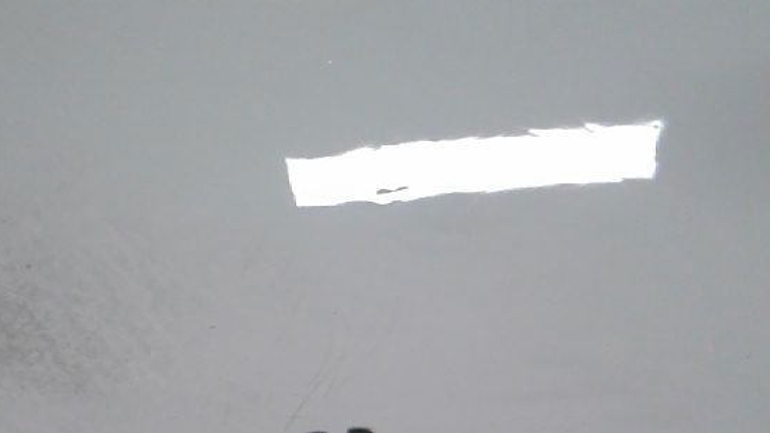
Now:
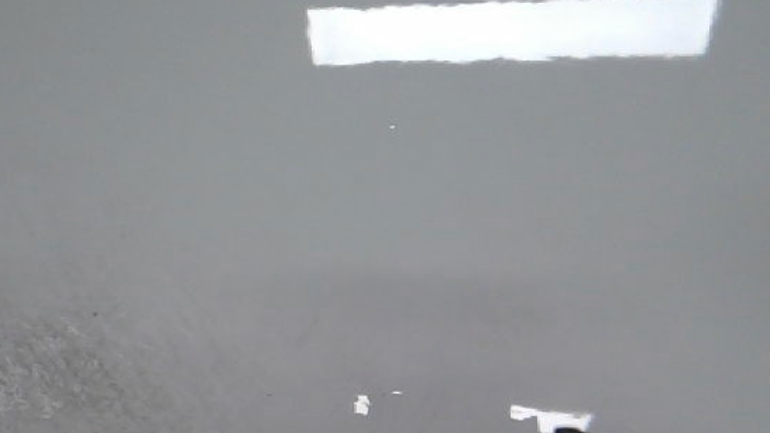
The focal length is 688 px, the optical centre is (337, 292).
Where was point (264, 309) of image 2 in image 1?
[206, 242]
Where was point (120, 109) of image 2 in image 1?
[63, 73]
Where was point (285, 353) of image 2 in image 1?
[228, 283]
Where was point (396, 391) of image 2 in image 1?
[346, 311]
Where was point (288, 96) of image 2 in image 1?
[226, 46]
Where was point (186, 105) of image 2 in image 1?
[128, 63]
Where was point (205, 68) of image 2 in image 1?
[146, 30]
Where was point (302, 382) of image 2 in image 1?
[247, 311]
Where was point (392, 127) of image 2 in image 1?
[328, 63]
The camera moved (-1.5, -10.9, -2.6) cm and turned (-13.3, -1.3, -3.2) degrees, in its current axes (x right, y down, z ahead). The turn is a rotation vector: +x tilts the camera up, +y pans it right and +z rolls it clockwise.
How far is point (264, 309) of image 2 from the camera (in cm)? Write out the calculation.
In image 1: (206, 242)
Lens distortion: small
With the camera's turn undone = (206, 242) rotated by (13.3, 1.3, 3.2) degrees = (224, 69)
Shift in y = 69 - 309 = -240 px
Pixels from centre = 69 - 292 = -223 px
Depth = (focal length · move down - pixels from centre · move ahead) / shift = (688 · (-10.9) - (-223) · (-2.6)) / (-240) = (-7499.2 - 579.8) / (-240) = -8079 / (-240) = 33.7 cm
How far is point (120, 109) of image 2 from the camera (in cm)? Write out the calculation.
In image 1: (63, 73)
Lens distortion: small
With the camera's turn undone = (63, 73) rotated by (13.3, 1.3, 3.2) degrees = (70, -135)
Shift in y = -135 - 109 = -244 px
Pixels from centre = -135 - 292 = -427 px
Depth = (focal length · move down - pixels from centre · move ahead) / shift = (688 · (-10.9) - (-427) · (-2.6)) / (-244) = (-7499.2 - 1110.2) / (-244) = -8609.4 / (-244) = 35.3 cm
